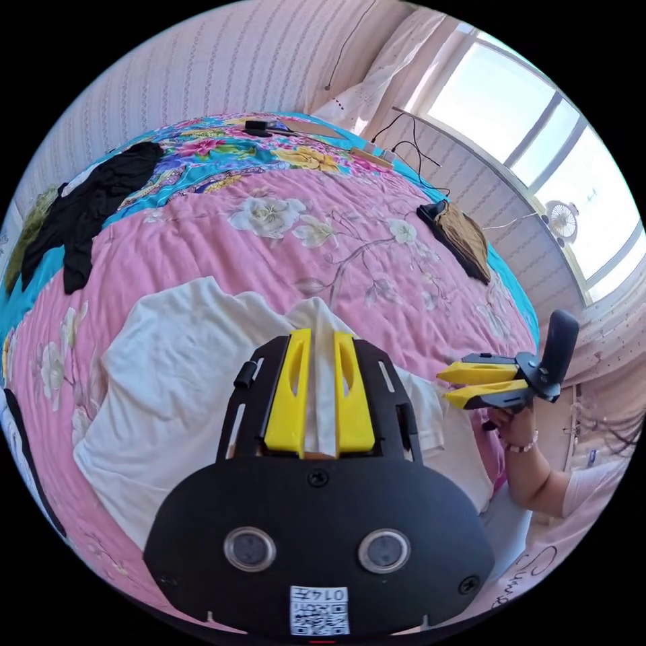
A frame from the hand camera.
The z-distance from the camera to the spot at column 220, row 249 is 20.9 centimetres.
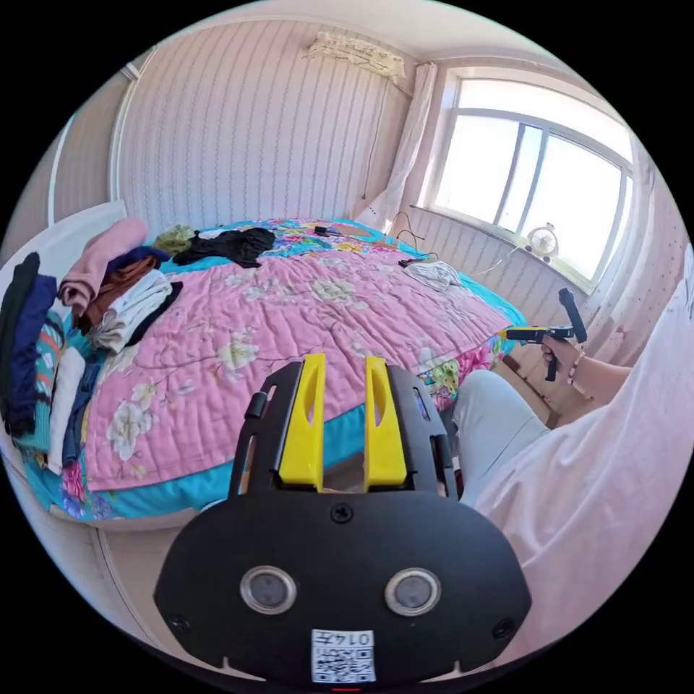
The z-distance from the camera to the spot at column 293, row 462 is 6.4 centimetres.
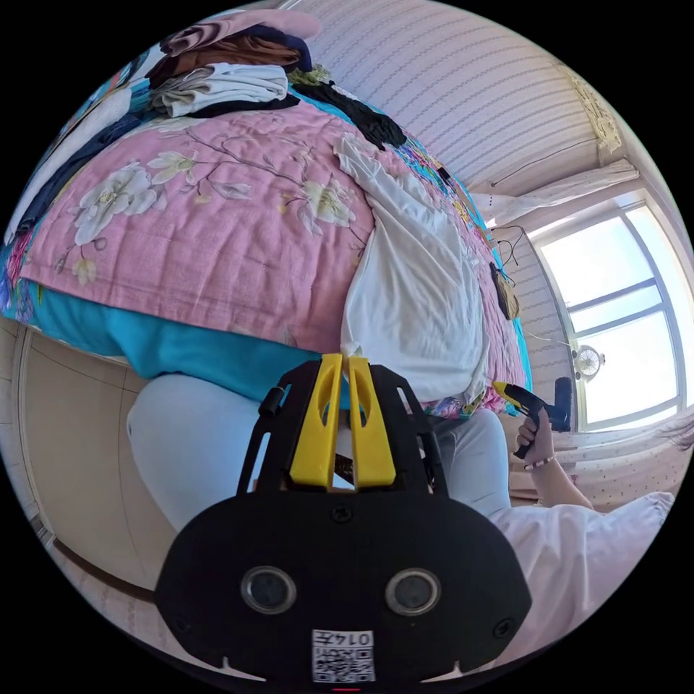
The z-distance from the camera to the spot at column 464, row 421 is 46.2 centimetres.
